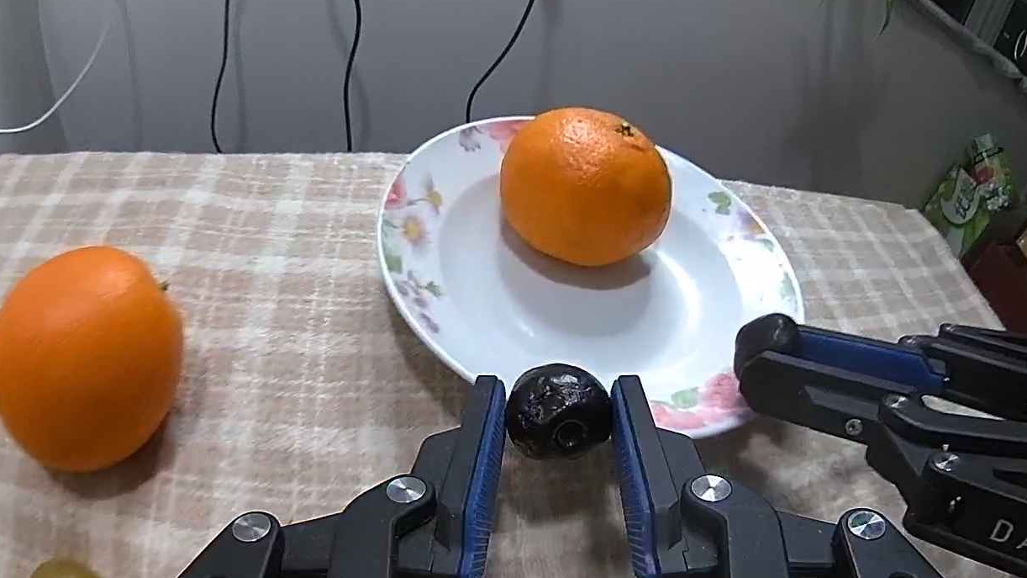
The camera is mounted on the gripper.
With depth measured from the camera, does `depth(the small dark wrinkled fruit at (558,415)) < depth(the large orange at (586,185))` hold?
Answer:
yes
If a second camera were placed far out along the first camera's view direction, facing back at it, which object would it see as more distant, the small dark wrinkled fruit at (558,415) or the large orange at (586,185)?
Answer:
the small dark wrinkled fruit
